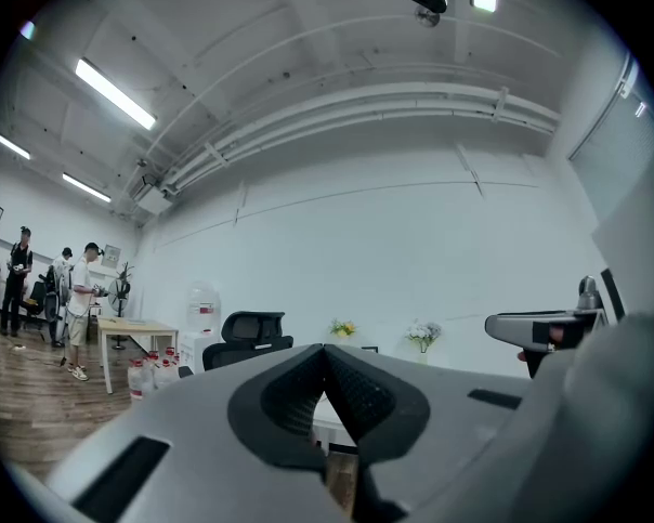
Q1. Which is the far one, the point at column 323, row 188 or the point at column 245, row 172?
A1. the point at column 245, row 172

Q2. If you measured from the camera, would the point at column 172, row 257 or the point at column 229, row 153 be closer?
A2. the point at column 229, row 153

Q3. From the point at column 229, row 153, how far is the point at column 323, row 188?
A3. 1.22 metres

Q4. Depth comparison between the point at column 317, row 250 and the point at column 437, row 271: which is farther?
A4. the point at column 317, row 250

